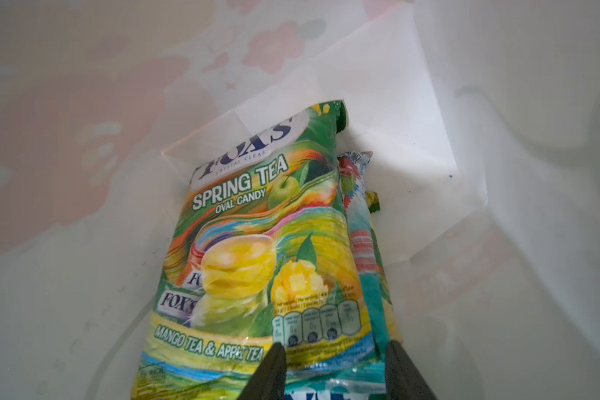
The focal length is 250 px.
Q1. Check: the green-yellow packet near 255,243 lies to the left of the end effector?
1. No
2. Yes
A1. 2.

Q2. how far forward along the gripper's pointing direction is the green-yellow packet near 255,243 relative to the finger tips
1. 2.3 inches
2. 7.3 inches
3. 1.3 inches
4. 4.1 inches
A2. 1.

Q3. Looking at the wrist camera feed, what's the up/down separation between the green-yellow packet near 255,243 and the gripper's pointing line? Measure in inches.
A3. 0.4 inches up

